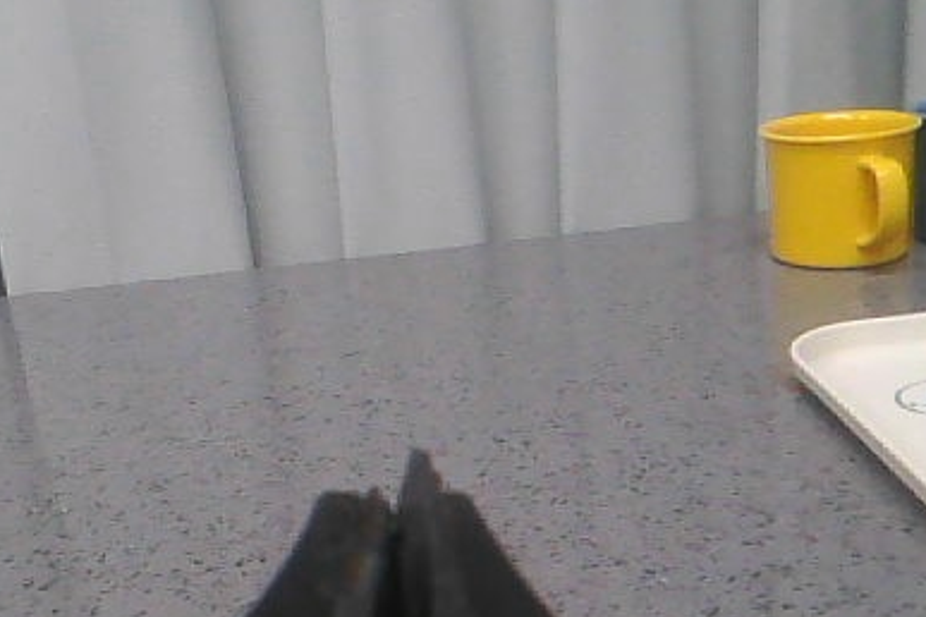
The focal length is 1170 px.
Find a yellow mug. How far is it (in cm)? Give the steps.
Location: (841, 163)
Opposite edges: (771, 187), (912, 187)
Size in the image = 912 - 771 = 141 px
True size ≈ 6.9 cm
Depth = focal length * true size / size in the image = 1170 * 6.9 / 141 = 57.3 cm
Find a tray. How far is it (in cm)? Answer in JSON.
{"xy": [900, 379], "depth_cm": 44.0}
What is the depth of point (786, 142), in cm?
59.2
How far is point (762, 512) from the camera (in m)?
0.35
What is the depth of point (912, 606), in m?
0.30
